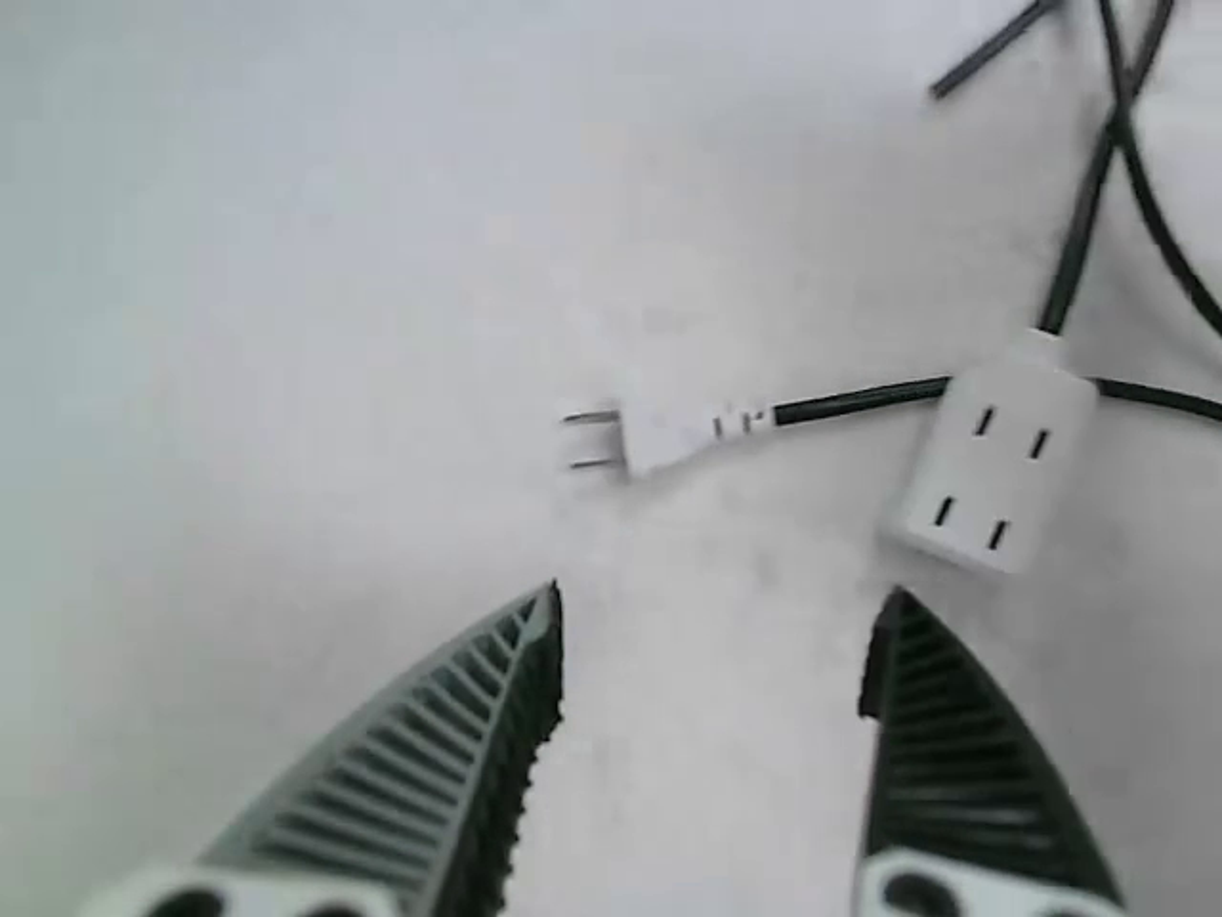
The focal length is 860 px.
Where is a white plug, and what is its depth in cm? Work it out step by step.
Location: (978, 505)
Endpoints: (952, 558), (1050, 334)
Apparent size = sqrt((1050 - 952)**2 + (558 - 334)**2) = 244 px
True size ~ 6.0 cm
Depth = focal length * true size / apparent size = 860 * 6.0 / 244 = 21.1 cm
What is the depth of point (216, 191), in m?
0.270
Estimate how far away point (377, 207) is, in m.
0.257
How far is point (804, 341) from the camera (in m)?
0.224
